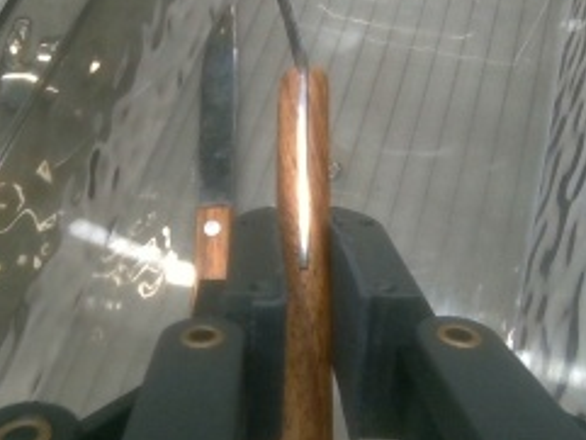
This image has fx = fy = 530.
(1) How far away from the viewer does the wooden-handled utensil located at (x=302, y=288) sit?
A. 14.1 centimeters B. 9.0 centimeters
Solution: B
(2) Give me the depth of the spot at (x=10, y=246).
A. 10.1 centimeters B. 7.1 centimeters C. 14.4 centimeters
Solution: C
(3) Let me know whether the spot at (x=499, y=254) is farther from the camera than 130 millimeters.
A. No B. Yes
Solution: B
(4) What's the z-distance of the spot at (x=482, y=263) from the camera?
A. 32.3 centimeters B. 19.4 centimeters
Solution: B
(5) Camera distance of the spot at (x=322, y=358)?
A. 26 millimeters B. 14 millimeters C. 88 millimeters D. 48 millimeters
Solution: C
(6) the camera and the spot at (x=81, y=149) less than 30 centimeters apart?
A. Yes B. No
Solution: A
